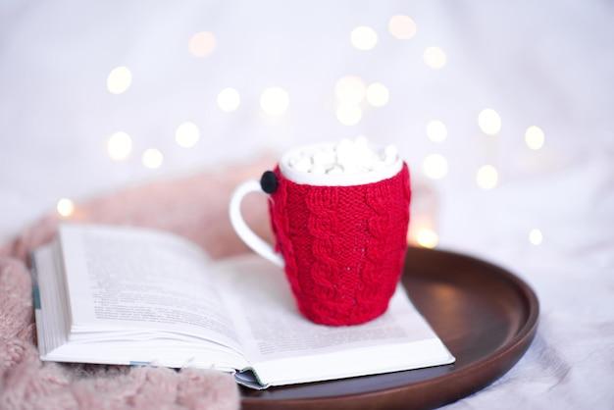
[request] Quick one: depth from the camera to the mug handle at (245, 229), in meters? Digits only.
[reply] 0.691
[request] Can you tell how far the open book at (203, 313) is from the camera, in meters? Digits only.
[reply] 0.649
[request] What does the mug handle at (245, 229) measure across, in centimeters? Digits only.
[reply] 3.2
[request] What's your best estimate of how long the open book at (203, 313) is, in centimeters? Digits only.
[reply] 26.8
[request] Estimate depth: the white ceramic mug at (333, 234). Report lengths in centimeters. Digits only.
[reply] 64.4
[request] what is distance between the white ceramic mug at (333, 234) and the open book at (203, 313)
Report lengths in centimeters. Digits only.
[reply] 9.6
